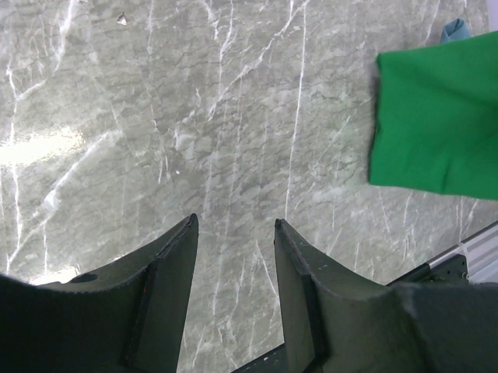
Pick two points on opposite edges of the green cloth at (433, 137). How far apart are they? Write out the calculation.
True size: about 17.7 cm
Opposite edges: (433, 47), (433, 191)
Size in the image = 191 - 47 = 144 px
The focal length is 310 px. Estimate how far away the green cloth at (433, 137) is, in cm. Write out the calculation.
Distance = focal length * true size / size in the image = 310 * 17.7 / 144 = 38.1 cm
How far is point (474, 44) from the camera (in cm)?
30.8
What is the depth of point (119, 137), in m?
0.303
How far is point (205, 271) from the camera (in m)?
0.349
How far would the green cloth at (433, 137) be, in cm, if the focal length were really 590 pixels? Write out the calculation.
Distance = focal length * true size / size in the image = 590 * 17.7 / 144 = 72.5 cm
